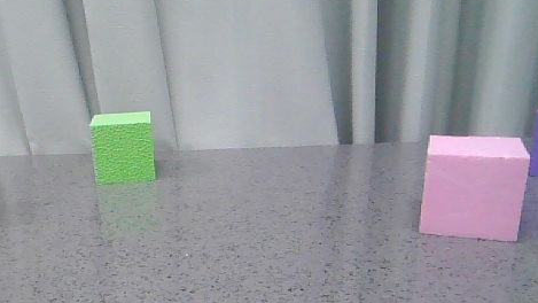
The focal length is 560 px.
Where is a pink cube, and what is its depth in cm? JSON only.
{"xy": [474, 173], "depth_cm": 38.4}
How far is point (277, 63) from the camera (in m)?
0.657
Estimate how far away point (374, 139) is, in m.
0.707
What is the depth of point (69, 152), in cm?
70.6
